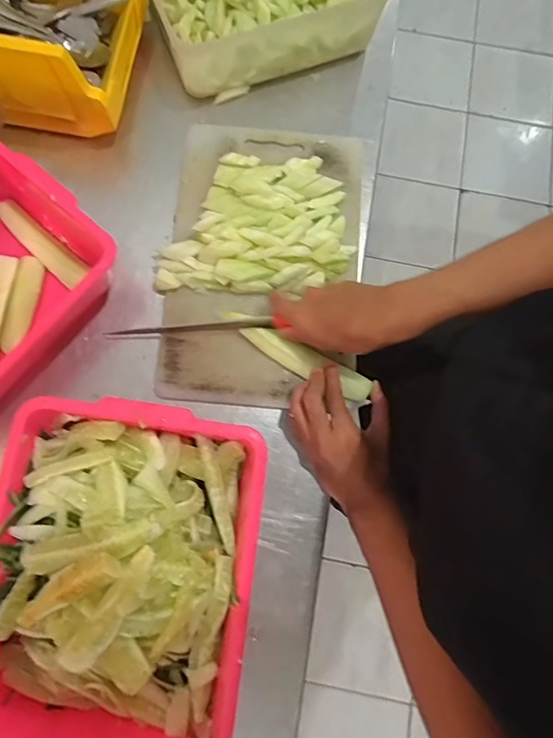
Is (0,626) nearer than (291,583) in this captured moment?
Yes

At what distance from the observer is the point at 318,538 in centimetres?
53.5

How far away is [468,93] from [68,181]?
1.659 m

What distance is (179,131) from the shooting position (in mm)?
569

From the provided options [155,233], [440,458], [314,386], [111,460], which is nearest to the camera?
[440,458]

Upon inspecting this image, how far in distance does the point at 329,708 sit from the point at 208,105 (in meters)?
1.473

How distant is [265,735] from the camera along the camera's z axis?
0.510 m

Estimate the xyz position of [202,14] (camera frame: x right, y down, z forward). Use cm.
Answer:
(-9.6, -46.0, 55.4)

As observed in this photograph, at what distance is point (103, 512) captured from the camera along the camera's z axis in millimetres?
416

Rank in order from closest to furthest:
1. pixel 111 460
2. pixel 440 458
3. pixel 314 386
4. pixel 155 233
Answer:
pixel 440 458, pixel 111 460, pixel 314 386, pixel 155 233

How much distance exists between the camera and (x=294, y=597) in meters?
0.518

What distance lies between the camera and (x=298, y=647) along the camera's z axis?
20.38 inches

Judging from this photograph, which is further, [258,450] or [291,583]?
[291,583]

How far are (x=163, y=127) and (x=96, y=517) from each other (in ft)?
1.540

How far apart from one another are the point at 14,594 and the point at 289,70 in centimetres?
66.6

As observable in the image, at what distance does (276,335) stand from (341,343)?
0.089 metres

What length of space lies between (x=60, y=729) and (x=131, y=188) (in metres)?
0.559

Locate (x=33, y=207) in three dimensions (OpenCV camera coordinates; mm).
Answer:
(-300, -199, 537)

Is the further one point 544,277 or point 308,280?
point 308,280

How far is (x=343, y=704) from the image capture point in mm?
1360

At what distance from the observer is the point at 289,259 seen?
53.8 centimetres

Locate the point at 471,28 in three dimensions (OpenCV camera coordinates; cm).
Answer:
(73.6, -129.4, 170.2)

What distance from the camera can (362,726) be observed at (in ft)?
4.452
